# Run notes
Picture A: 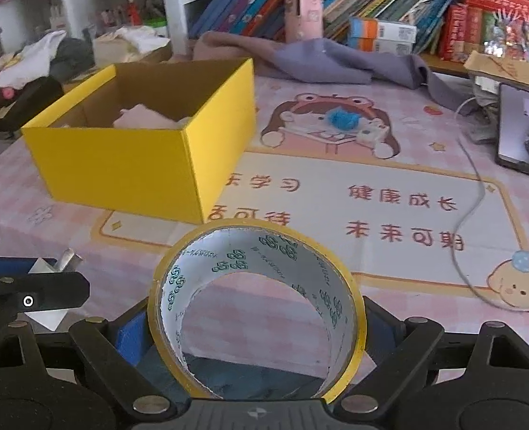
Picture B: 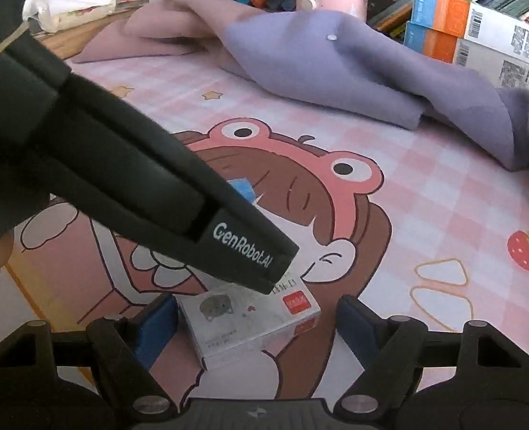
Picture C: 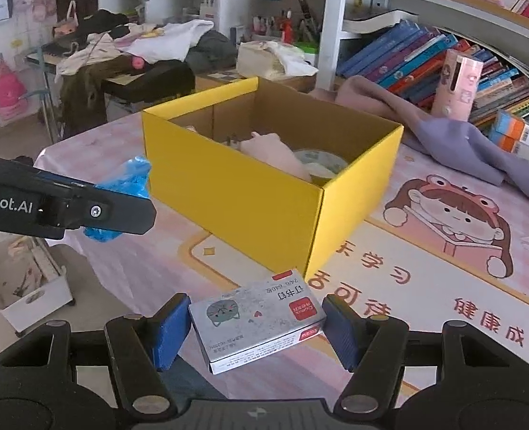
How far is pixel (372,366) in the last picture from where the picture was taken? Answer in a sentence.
In camera coordinates, pixel (372,366) in the last picture has a depth of 7 centimeters.
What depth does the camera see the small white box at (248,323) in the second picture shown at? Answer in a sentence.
The small white box at (248,323) in the second picture shown is at a depth of 14 centimeters.
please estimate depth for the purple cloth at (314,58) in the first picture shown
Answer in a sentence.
As far as I can tell, the purple cloth at (314,58) in the first picture shown is 64 centimeters from the camera.
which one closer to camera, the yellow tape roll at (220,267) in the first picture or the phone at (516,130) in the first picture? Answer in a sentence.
Checking the yellow tape roll at (220,267) in the first picture against the phone at (516,130) in the first picture, the one with less depth is the yellow tape roll.
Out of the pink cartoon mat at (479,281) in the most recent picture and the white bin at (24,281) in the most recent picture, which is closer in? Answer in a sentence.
Between the pink cartoon mat at (479,281) in the most recent picture and the white bin at (24,281) in the most recent picture, the lens is nearest to the pink cartoon mat.
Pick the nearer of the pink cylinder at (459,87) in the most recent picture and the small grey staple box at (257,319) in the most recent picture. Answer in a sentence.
For the pink cylinder at (459,87) in the most recent picture versus the small grey staple box at (257,319) in the most recent picture, closer to the camera is the small grey staple box.
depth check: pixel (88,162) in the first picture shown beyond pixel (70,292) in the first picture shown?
yes
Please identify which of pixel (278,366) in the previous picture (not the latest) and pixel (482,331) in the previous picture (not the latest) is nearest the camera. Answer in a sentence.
Comparing pixel (278,366) in the previous picture (not the latest) with pixel (482,331) in the previous picture (not the latest), the nearer to the camera is pixel (482,331) in the previous picture (not the latest).
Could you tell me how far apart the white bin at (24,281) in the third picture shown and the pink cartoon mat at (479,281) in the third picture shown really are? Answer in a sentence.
distance from the white bin at (24,281) in the third picture shown to the pink cartoon mat at (479,281) in the third picture shown is roughly 136 centimeters
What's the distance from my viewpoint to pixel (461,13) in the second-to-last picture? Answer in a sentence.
The camera sees pixel (461,13) in the second-to-last picture at a depth of 26 centimeters.
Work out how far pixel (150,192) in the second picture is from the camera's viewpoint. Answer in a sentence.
The range from the camera to pixel (150,192) in the second picture is 7 centimeters.
